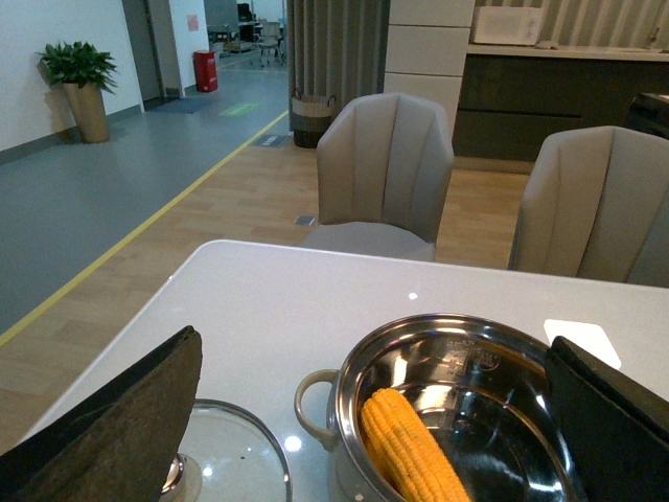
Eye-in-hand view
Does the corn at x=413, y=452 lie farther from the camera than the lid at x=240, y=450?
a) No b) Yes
a) No
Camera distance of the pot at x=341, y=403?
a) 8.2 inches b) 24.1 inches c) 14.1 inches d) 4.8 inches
c) 14.1 inches
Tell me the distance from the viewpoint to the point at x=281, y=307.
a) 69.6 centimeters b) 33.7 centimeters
a) 69.6 centimeters
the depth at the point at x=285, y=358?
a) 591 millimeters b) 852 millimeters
a) 591 millimeters
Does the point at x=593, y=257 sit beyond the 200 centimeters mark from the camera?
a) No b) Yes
a) No
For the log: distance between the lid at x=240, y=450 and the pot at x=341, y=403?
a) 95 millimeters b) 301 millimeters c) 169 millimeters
c) 169 millimeters
